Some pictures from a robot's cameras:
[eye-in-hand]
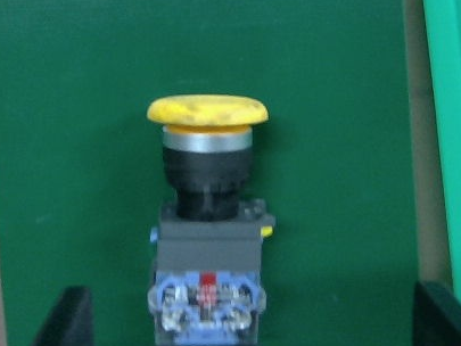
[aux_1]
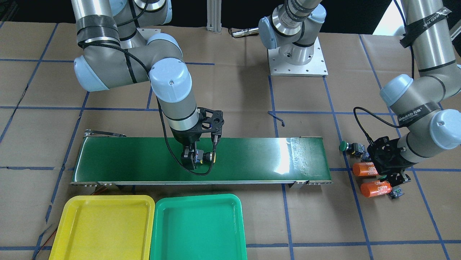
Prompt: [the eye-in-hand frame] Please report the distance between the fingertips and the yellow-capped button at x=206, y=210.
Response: approx. 30 mm

